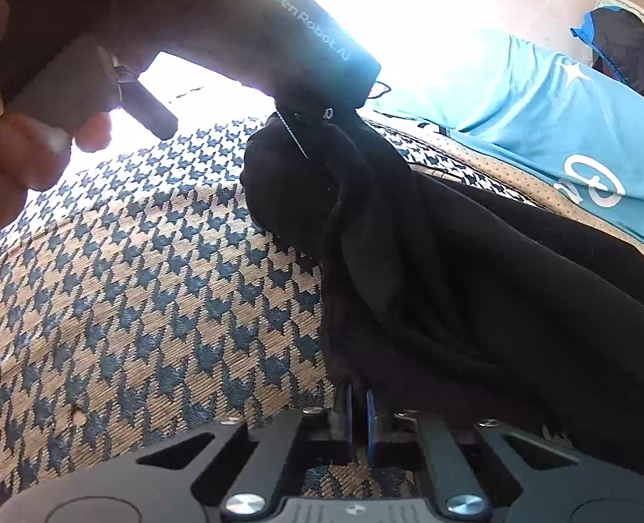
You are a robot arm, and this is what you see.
Is the point at x=164, y=454 at a shallower depth than the point at x=491, y=382? (Y/N)

Y.

What's farther from the viewpoint: the point at x=463, y=64 or the point at x=283, y=350?

The point at x=463, y=64.

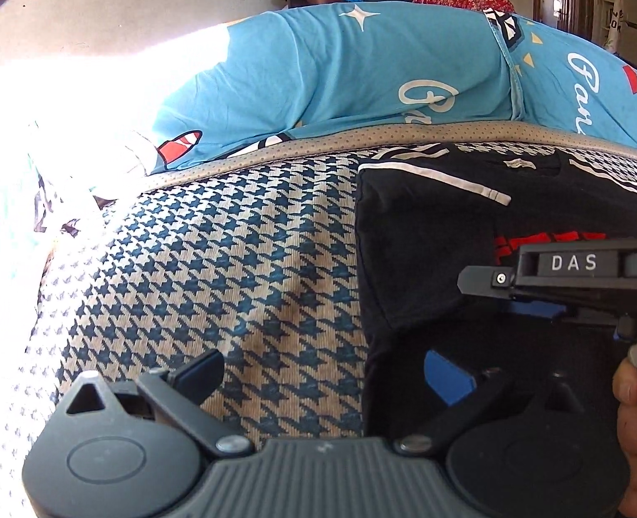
Is the point at x=387, y=172 at a shallower depth than the point at x=345, y=350? (Y/N)

N.

What's farther from the viewpoint: the point at x=517, y=315 or the point at x=284, y=85?

The point at x=284, y=85.

